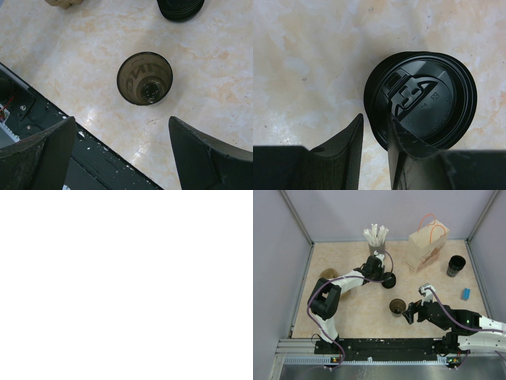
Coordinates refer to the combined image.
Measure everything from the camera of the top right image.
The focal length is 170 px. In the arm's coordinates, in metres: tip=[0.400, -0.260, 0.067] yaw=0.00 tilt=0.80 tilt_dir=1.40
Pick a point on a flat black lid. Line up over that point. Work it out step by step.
Flat black lid: pixel (429, 99)
Spot straight below the gripper: (374, 117)
Error right in the image ~ 0.050 m
Error up in the image ~ 0.015 m
Image right, in the arm's axes = (cos(yaw), sin(yaw)) = (cos(0.00), sin(0.00)) = (1.000, 0.000)
Image up, in the arm's axes = (-sin(yaw), cos(yaw)) = (0.000, 1.000)
Move = error right * image right + error up * image up = 0.050 * (1.000, 0.000) + 0.015 * (0.000, 1.000) = (0.050, 0.015) m
New position = tip + move = (0.400, -0.260) + (0.050, 0.015) = (0.450, -0.245) m
Length of the move = sqrt(0.050**2 + 0.015**2) = 0.052 m
Already lined up (within 0.02 m)? 0.052 >= 0.02, so no
